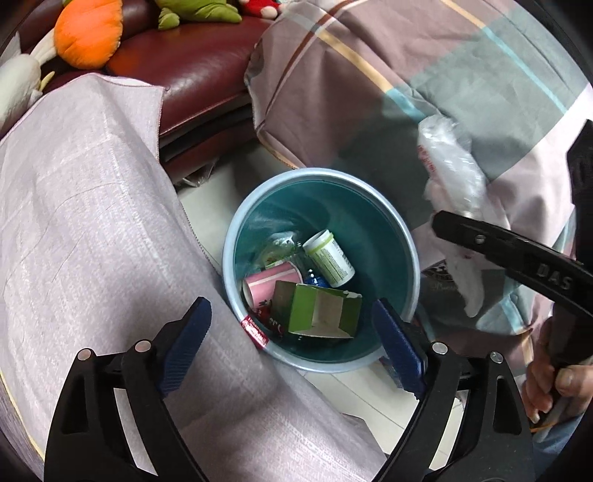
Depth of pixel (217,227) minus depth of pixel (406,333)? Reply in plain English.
With pixel (406,333) set to zero depth, pixel (217,227) sits at 59.8cm.
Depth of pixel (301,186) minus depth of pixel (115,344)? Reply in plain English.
With pixel (115,344) set to zero depth, pixel (301,186) sits at 17.3cm.
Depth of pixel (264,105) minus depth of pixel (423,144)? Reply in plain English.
With pixel (423,144) set to zero depth, pixel (264,105) sits at 22.0cm.
